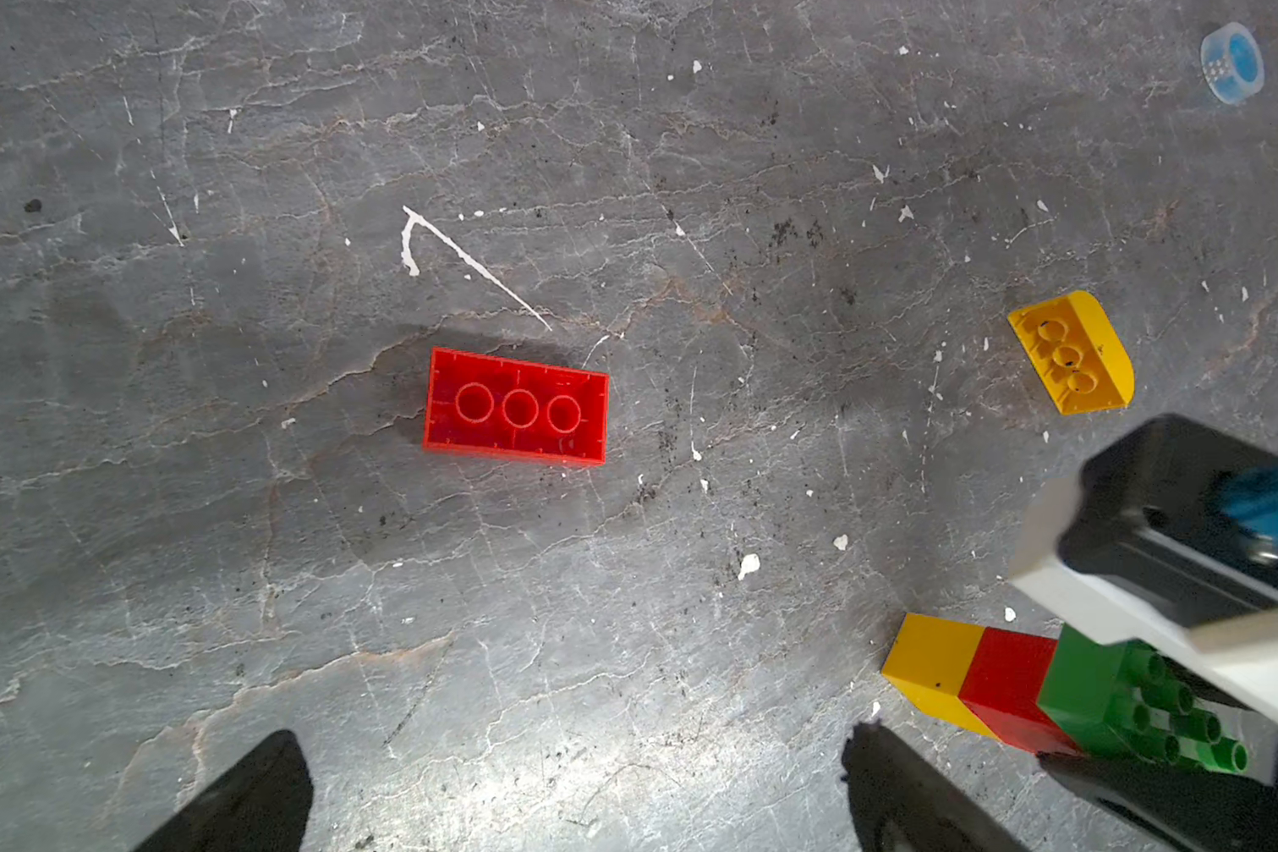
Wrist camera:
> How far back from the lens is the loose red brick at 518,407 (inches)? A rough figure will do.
about 8 in
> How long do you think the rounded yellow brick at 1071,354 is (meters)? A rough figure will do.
about 0.07 m
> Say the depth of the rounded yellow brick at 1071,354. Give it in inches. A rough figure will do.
about 12 in
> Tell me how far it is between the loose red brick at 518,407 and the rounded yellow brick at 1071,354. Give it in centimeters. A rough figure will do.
about 31 cm
